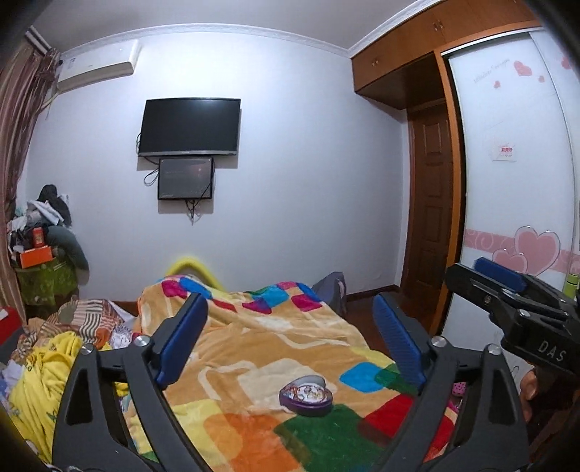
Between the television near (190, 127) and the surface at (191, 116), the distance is 9 centimeters.
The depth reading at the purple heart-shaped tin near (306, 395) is 34 centimeters.
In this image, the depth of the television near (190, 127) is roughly 129 centimeters.
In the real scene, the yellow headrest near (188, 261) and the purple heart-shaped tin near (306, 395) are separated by 135 centimeters, point to point.
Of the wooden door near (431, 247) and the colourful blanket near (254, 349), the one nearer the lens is the colourful blanket.
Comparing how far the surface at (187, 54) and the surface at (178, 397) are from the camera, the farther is the surface at (187, 54).
